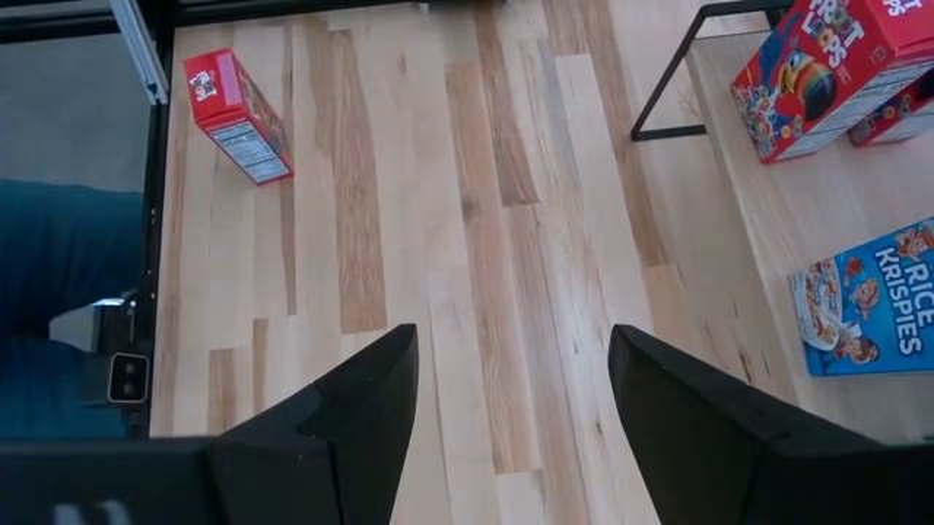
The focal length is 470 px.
The horizontal offset in the image from the tool tip to the red box near (238, 118) is 0.216 metres left.
The forward distance from the fingertips along the gripper's pointing direction to the red box near (238, 118) is 0.334 metres.
Straight-line range from the fingertips to the blue cereal box near (864, 290): 0.264 metres.
To point right at the red box near (238, 118), the image-frame shift for the gripper is up.
